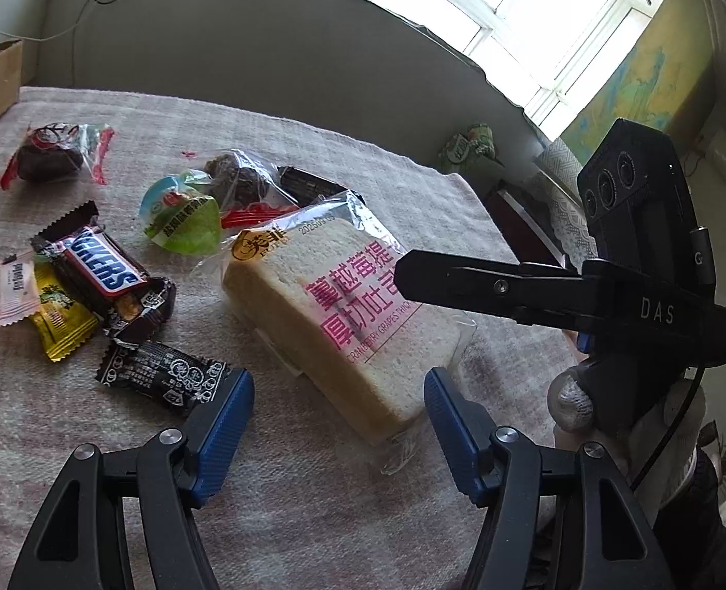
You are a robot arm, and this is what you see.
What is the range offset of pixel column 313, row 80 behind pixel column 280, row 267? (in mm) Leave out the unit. 462
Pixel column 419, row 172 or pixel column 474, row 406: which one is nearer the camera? pixel column 474, row 406
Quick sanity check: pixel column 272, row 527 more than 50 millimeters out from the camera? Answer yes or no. yes
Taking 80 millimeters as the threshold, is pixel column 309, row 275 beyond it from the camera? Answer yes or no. yes
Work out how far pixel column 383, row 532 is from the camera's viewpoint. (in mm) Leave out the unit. 109
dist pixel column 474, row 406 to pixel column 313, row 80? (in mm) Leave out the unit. 726
